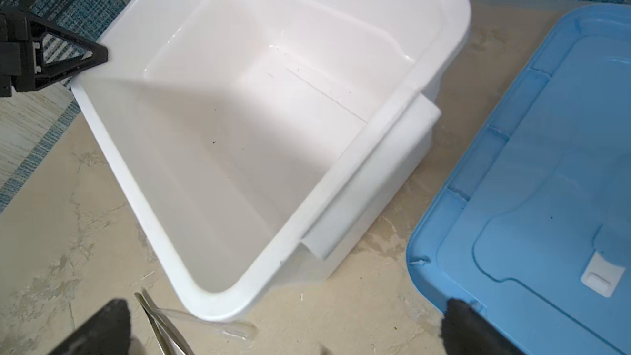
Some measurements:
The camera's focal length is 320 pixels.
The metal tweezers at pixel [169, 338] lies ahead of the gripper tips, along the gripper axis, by 6.5 in.
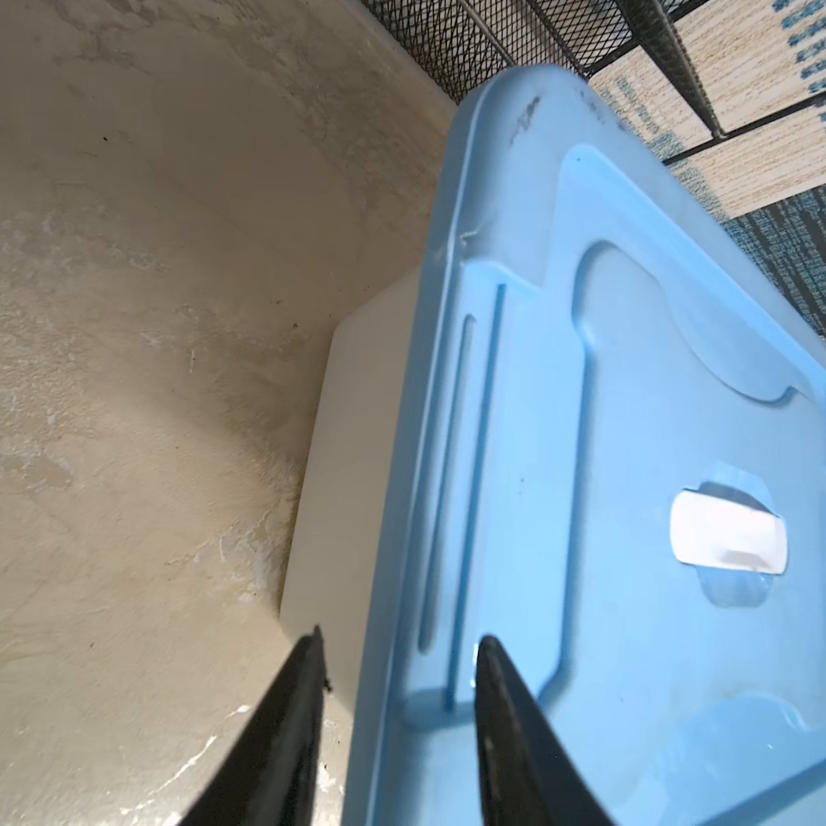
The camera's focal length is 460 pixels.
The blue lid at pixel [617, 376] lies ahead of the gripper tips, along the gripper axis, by 3.0 in.
